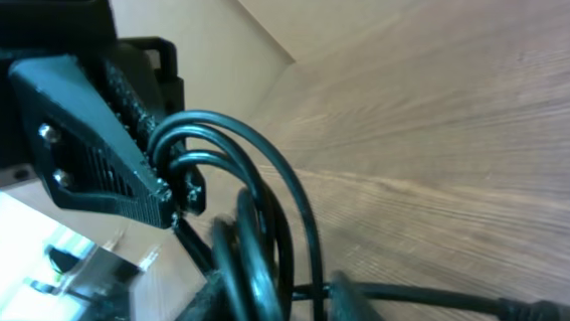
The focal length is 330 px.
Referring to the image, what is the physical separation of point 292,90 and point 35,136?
764 mm

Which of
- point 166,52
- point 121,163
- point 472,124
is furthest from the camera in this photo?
point 472,124

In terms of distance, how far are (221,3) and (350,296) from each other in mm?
1033

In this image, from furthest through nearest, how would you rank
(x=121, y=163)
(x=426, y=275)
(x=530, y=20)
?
(x=530, y=20) → (x=426, y=275) → (x=121, y=163)

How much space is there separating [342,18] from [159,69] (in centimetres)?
65.8

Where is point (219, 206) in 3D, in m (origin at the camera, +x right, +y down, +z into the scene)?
(-0.145, 0.103, 0.727)

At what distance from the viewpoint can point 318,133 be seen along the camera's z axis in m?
0.571

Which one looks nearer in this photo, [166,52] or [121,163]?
[121,163]

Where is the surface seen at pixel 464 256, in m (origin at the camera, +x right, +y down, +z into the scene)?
(0.136, 0.072, 0.241)

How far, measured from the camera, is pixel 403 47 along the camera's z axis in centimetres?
52.9

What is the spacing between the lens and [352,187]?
399 millimetres

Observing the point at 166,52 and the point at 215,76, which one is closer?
the point at 166,52

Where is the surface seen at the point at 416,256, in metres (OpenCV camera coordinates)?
(0.112, 0.081, 0.273)

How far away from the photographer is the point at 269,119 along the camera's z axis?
85.1 centimetres

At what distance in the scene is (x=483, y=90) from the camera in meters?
0.333

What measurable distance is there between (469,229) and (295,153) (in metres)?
0.372

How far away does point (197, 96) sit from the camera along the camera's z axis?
95.1 centimetres

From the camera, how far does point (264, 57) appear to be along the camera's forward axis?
1.037m

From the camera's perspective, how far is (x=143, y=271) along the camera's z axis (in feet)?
2.885

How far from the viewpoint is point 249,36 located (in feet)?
3.306

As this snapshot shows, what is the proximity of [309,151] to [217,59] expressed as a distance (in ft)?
1.838

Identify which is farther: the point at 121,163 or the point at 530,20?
the point at 530,20

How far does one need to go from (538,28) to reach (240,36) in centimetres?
81.1
